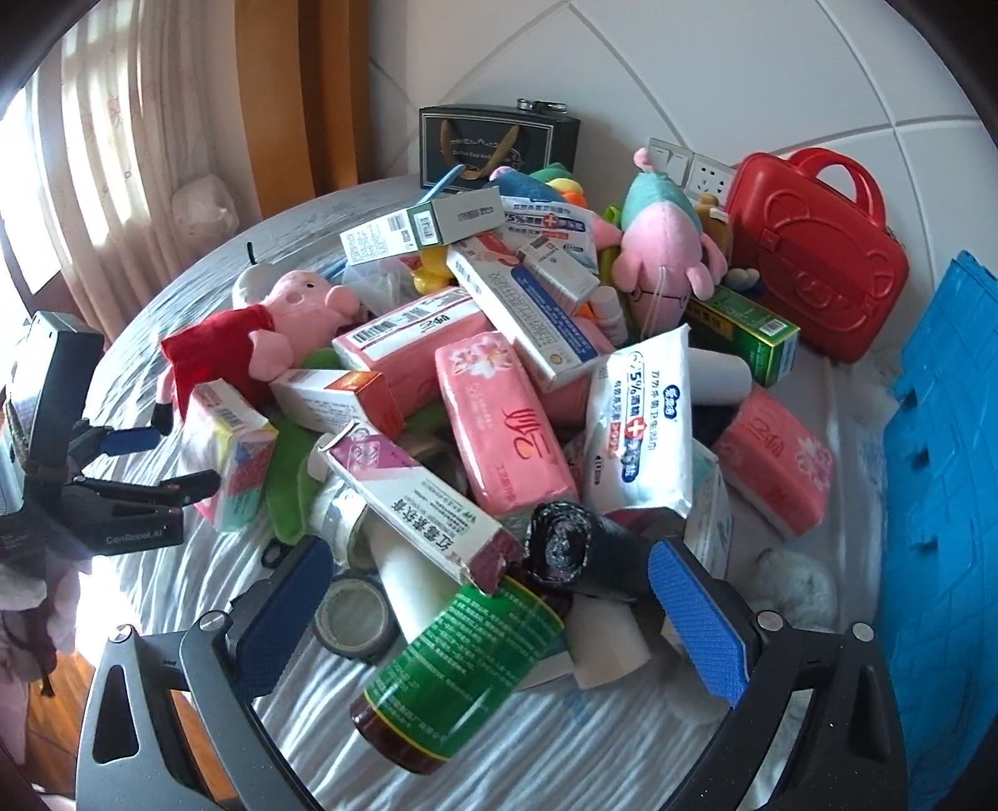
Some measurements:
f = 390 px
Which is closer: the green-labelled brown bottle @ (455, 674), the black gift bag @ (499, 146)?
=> The green-labelled brown bottle
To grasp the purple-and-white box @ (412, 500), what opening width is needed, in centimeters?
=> Around 3.1 cm
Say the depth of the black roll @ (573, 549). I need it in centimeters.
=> Around 13.6 cm
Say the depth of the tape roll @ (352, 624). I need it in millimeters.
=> Around 207 mm
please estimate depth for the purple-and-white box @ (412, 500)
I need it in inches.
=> Around 6.7 in
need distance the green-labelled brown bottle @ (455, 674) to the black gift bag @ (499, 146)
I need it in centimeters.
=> Around 68.1 cm
